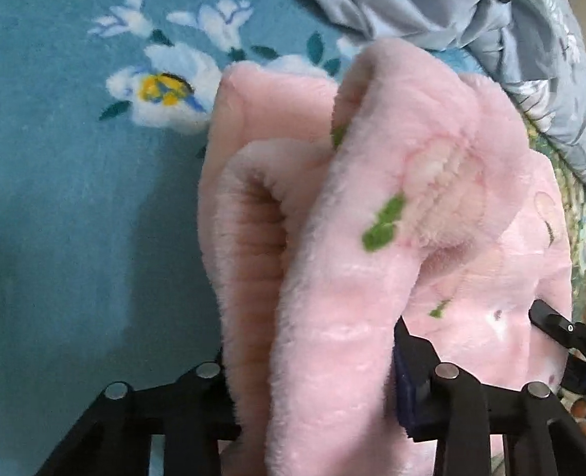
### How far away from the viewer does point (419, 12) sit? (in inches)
around 6.8 inches

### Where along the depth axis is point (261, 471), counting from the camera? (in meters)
around 0.068 meters

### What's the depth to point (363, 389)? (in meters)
around 0.070 meters

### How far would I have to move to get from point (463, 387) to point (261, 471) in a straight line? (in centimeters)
around 5.7 centimeters

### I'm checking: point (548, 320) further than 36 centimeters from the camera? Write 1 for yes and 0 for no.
0

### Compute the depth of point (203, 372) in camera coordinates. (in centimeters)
around 7.9 centimeters

